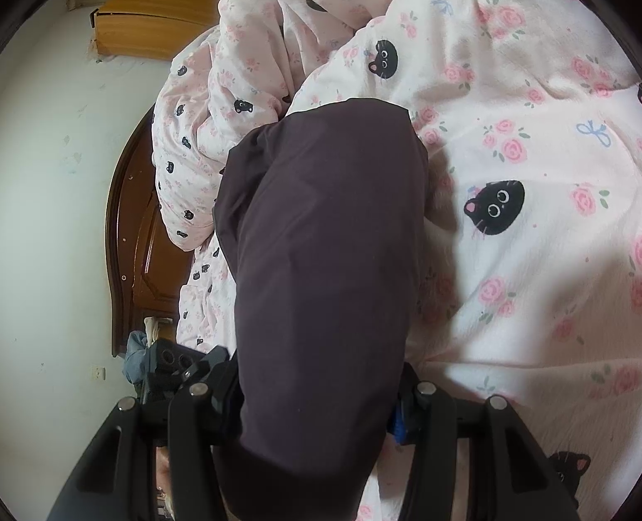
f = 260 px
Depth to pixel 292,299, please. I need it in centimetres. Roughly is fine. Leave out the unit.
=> 7
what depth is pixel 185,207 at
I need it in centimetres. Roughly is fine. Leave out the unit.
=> 60
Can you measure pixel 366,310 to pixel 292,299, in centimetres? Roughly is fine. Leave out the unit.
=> 2
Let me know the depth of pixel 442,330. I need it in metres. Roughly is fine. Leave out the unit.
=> 0.11
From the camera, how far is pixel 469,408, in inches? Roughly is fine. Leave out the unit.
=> 3
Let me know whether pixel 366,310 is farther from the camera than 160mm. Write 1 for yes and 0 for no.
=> 0
